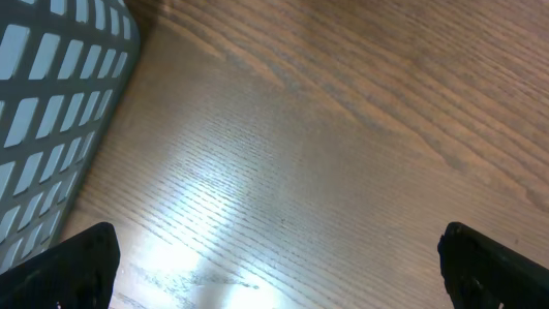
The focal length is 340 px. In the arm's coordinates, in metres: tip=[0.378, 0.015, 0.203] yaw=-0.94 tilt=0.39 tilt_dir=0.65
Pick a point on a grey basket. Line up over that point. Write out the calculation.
Grey basket: pixel (41, 36)
Spot straight below the gripper: (276, 144)
Gap right in the image: about -0.108 m
Gap up in the image: about 0.069 m
Image right, in the arm's axes = (cos(yaw), sin(yaw)) = (cos(-0.94), sin(-0.94)) = (0.590, -0.808)
Image up, in the arm's axes = (-sin(yaw), cos(yaw)) = (0.808, 0.590)
Move = gap right * image right + gap up * image up = -0.108 * (0.590, -0.808) + 0.069 * (0.808, 0.590) = (-0.008, 0.128) m
Goal = tip + move = (0.378, 0.015) + (-0.008, 0.128) = (0.370, 0.143) m
Distance to move = sqrt((-0.008)^2 + 0.128^2) = 0.128 m
Lined up before the move (within 0.02 m)? 0.128 >= 0.02, so no
